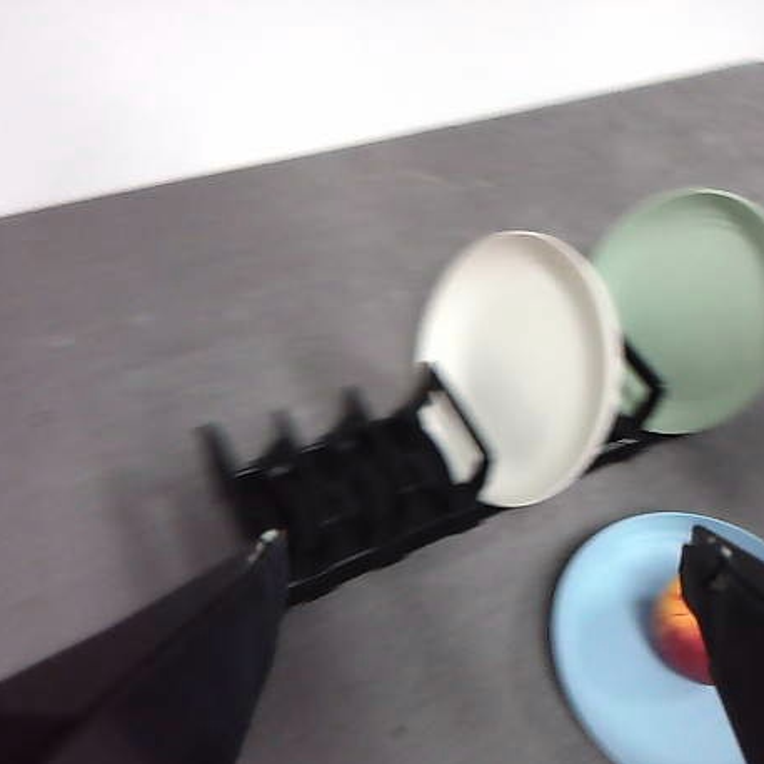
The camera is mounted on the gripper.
| depth at the blue plate at (x=654, y=721) | 49.0 centimetres |
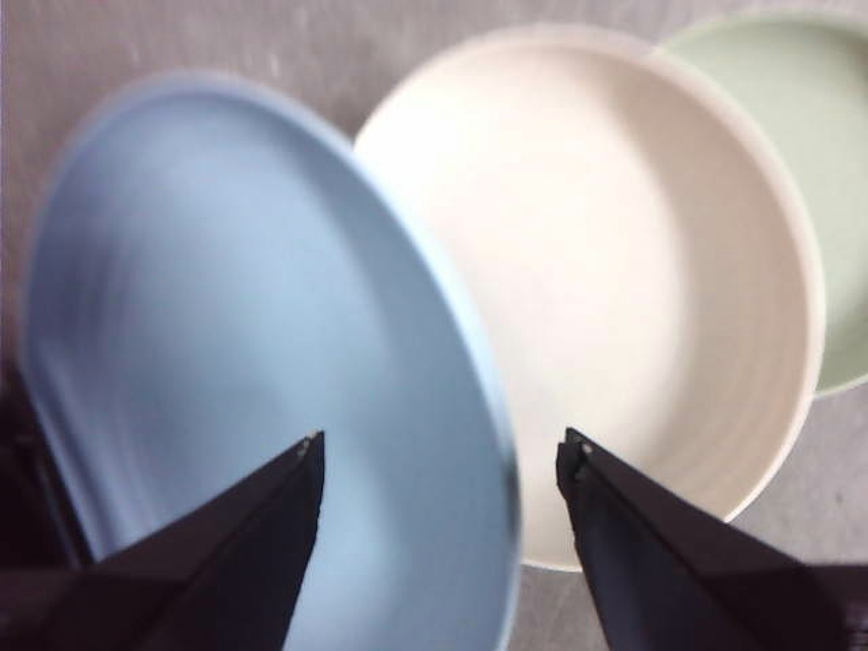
| depth at the blue plate at (x=233, y=299) | 19.4 centimetres |
